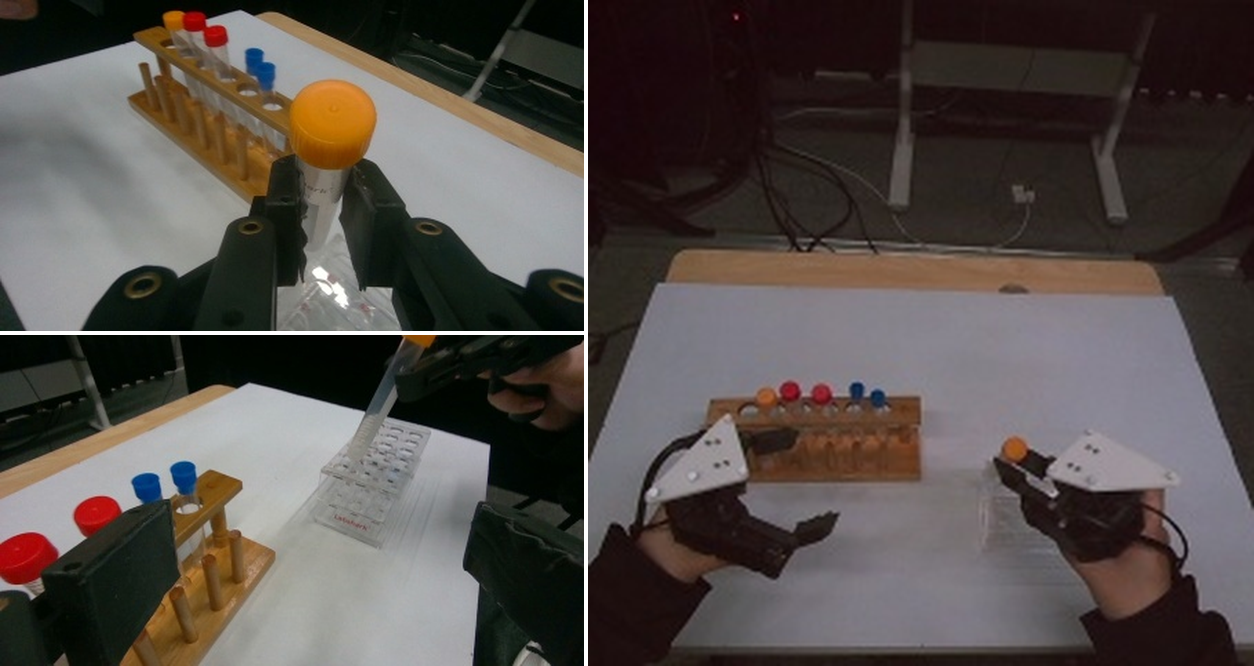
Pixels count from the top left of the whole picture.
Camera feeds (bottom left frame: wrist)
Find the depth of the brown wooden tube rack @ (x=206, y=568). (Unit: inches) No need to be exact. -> about 8 inches
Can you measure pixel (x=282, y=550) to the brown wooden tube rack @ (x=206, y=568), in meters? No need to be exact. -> about 0.11 meters
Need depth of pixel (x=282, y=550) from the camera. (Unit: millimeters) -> about 307 millimeters
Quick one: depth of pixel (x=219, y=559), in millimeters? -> about 276 millimeters
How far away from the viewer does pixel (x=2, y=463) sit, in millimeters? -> about 1447 millimeters
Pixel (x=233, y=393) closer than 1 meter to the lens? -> yes
